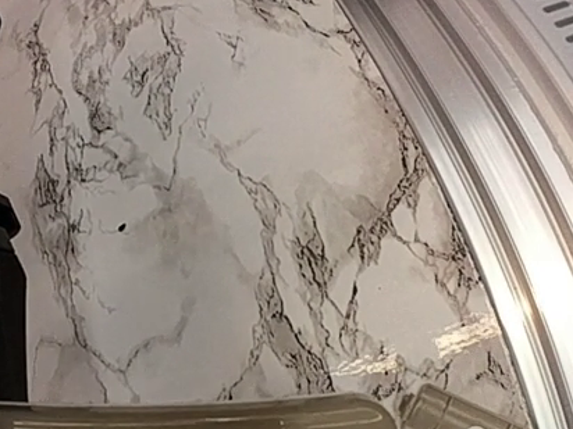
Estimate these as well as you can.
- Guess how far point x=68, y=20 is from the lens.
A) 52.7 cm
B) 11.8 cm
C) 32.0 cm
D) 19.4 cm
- C) 32.0 cm
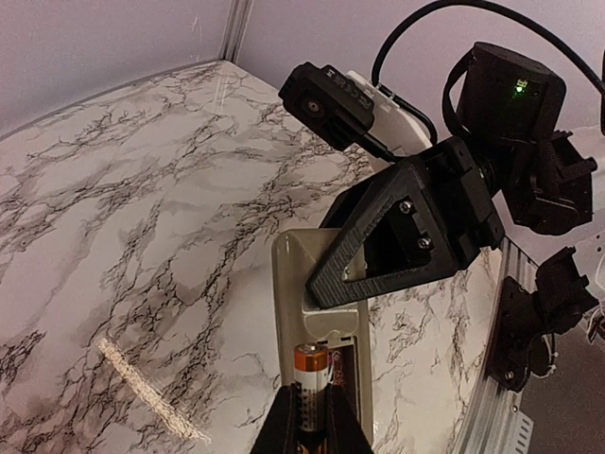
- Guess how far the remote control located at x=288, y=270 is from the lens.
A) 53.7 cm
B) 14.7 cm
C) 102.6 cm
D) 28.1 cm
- B) 14.7 cm
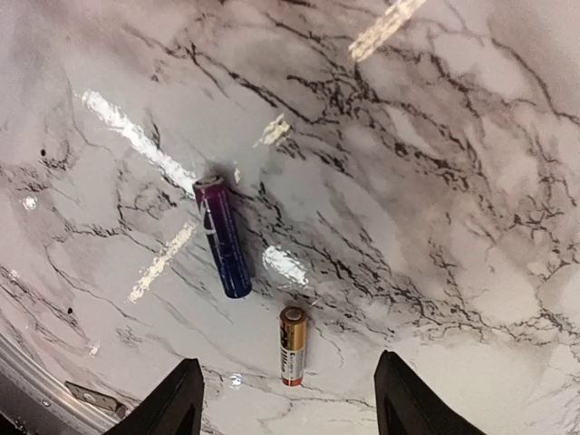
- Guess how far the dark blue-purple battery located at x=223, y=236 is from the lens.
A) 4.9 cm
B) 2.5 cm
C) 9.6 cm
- C) 9.6 cm
